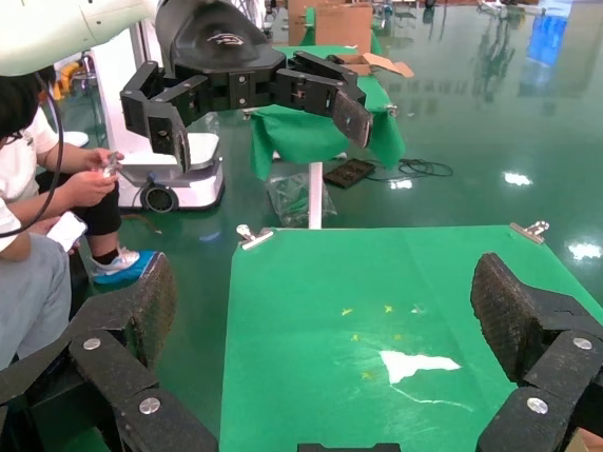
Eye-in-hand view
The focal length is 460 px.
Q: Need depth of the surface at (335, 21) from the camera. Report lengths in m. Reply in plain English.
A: Around 2.47 metres.
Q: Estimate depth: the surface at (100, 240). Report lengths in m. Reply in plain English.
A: Roughly 1.55 metres.
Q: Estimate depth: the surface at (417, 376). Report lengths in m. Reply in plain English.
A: Approximately 0.61 metres.
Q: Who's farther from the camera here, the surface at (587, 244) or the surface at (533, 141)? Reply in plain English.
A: The surface at (533, 141) lies farther out.
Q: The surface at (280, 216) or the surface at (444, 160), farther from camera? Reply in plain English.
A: The farther one is the surface at (444, 160).
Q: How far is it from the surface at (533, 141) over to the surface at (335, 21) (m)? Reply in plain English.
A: That's roughly 1.40 metres.
